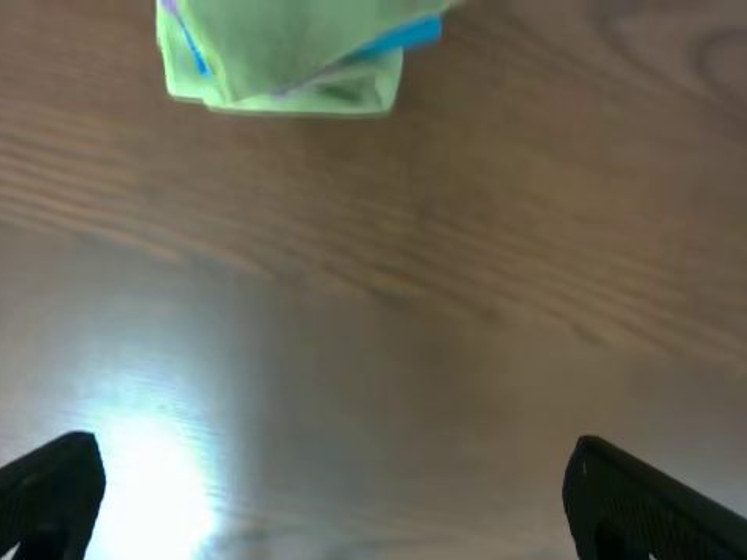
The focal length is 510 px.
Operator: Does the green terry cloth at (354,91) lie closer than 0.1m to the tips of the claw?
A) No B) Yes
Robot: A
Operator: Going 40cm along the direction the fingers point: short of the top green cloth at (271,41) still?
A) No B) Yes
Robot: A
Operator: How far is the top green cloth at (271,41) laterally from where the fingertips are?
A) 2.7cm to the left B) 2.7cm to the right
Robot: A
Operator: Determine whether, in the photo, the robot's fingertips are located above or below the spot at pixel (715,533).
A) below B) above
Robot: B
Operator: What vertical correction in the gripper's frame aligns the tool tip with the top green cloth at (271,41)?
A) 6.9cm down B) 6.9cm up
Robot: B
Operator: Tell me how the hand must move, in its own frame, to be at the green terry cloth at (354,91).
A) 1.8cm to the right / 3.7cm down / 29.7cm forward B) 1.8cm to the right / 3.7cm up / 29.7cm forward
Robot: B
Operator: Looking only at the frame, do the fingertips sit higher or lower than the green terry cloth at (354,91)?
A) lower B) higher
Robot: A
